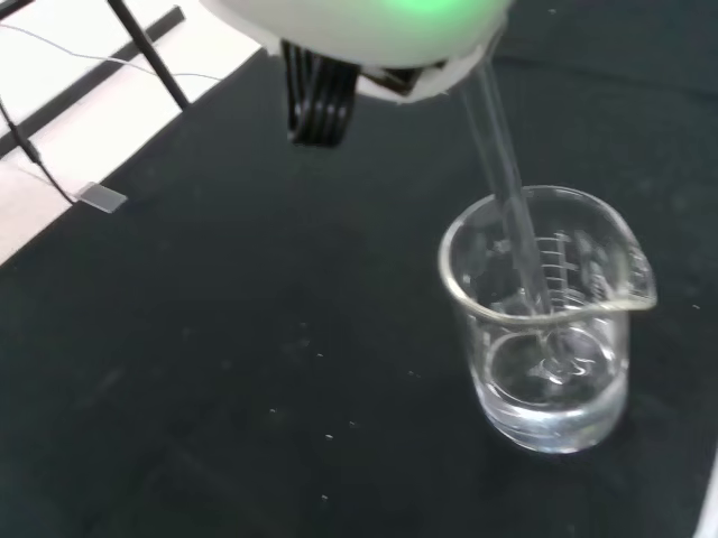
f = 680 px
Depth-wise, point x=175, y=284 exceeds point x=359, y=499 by 12.5 centimeters.
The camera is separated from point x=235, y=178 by 48.8 centimeters.
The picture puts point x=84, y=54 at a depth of 222.4 centimeters.
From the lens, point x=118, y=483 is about 34.4 centimeters away.
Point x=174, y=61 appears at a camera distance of 224.7 centimeters.
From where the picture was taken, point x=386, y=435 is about 32.3 centimeters away.
